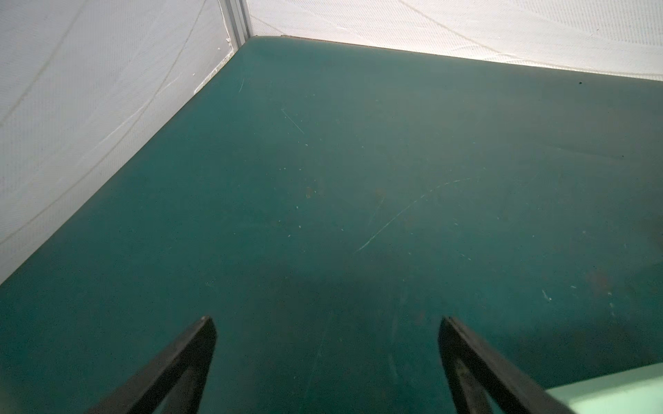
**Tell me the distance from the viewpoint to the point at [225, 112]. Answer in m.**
0.279 m, roughly.

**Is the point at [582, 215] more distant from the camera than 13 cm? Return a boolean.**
true

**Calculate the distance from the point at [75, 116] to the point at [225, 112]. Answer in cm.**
Somewhere around 13.7 cm.

